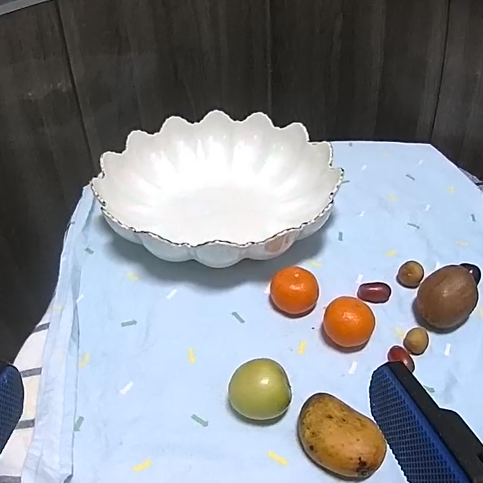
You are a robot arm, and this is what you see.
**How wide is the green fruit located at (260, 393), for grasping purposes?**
0.046 meters

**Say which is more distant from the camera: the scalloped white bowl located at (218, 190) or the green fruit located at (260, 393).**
The scalloped white bowl

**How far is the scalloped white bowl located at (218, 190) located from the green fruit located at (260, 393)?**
0.318 meters

